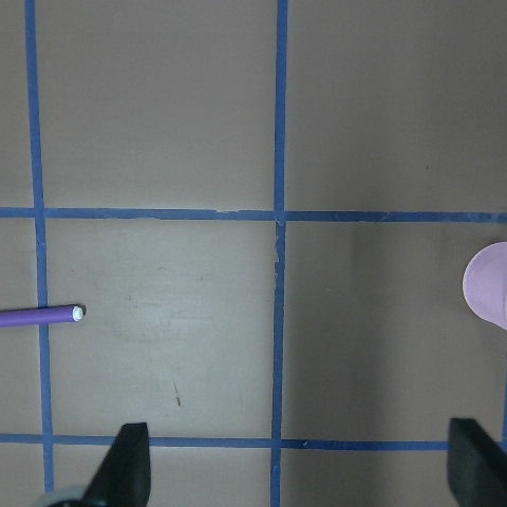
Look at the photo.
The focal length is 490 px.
Should the hand be moved left or right to match up with the purple pen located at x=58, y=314? Return JSON.
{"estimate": "left"}
How far is it, along the gripper's heading, from the fingertips to the purple pen? Answer in metres. Return JSON.
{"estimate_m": 0.326}
